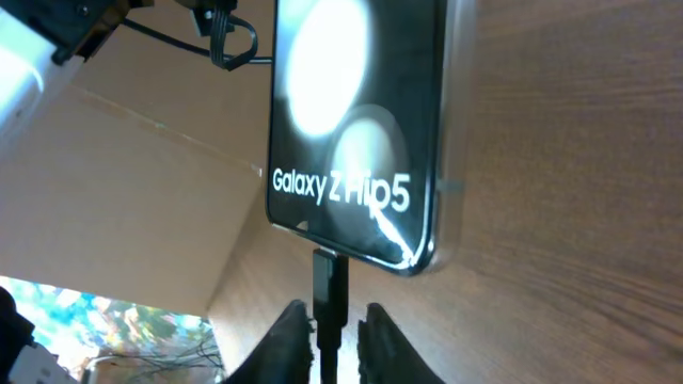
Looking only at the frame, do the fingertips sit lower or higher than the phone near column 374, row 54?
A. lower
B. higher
A
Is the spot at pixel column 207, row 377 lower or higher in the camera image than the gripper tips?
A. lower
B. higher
A
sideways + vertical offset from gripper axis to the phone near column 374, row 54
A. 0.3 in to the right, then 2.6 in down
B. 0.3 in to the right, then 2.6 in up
B
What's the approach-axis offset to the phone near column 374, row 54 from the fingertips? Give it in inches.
0.3 in
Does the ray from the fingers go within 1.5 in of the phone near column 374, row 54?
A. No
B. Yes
A
